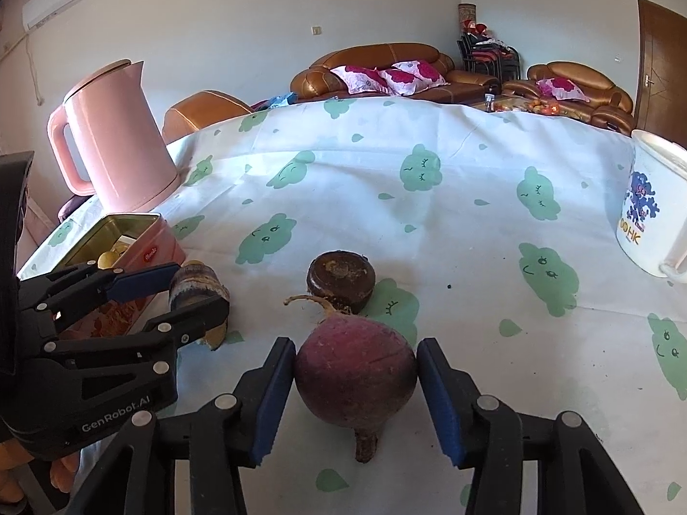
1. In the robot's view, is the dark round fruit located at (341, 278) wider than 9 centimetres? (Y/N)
N
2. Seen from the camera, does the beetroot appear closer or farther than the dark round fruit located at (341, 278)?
closer
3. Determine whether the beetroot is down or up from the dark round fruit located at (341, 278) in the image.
down
